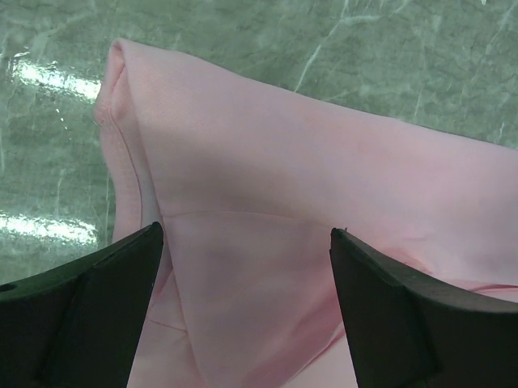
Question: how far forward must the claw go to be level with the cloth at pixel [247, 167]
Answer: 42 mm

